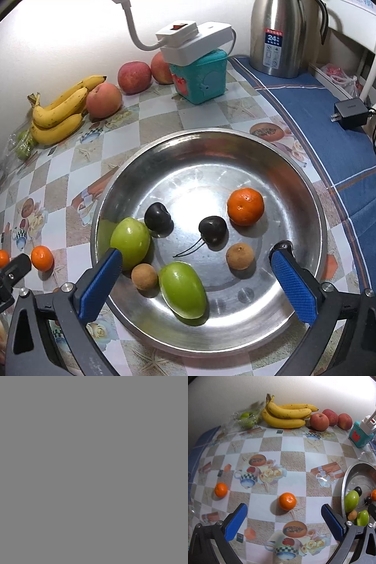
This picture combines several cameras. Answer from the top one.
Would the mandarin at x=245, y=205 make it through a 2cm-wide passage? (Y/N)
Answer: N
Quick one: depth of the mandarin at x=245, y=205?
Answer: That's 15.4cm.
